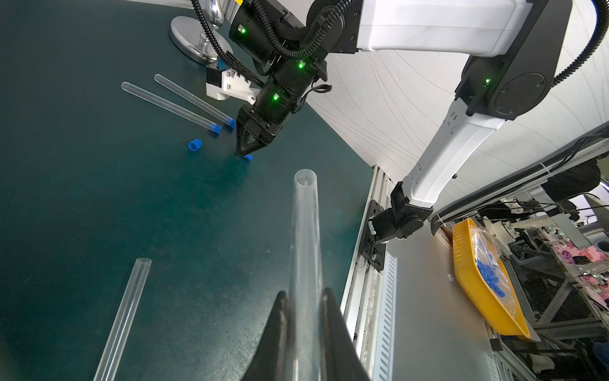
Operator: From point column 143, row 154, how far is point column 68, row 369?
A. 14.1cm
B. 8.5cm
C. 23.3cm
Robot: C
Operator: what is distance of point column 213, row 86 to the camera
A. 17.8cm
B. 34.1cm
Robot: B
Operator: ok so point column 114, row 146 and point column 444, row 41, which one is further away from the camera in this shot
A. point column 444, row 41
B. point column 114, row 146
Robot: B
Operator: Depth reading at point column 239, row 67?
A. 17.6cm
B. 31.5cm
C. 9.8cm
Robot: B
Operator: Camera-to-point column 68, row 369 range?
A. 38.9cm
B. 18.2cm
Robot: B
